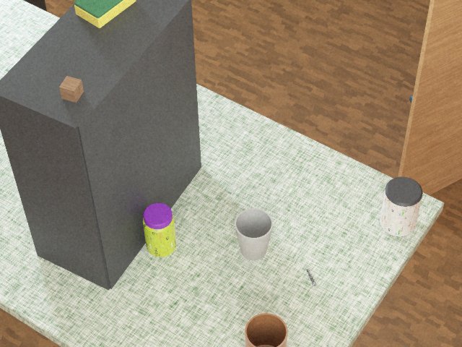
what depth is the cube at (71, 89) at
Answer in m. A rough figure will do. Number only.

1.6

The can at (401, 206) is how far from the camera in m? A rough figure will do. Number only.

1.9

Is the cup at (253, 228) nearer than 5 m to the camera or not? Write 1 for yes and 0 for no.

1

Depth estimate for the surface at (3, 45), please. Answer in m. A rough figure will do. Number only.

2.4

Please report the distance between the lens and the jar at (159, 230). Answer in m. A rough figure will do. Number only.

1.9

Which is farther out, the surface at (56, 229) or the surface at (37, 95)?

surface at (56, 229)

